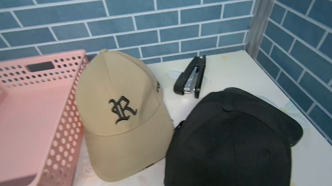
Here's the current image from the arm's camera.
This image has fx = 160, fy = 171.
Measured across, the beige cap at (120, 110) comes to 165 mm.
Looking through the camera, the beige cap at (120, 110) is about 285 mm away.
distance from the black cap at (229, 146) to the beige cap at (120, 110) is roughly 192 mm
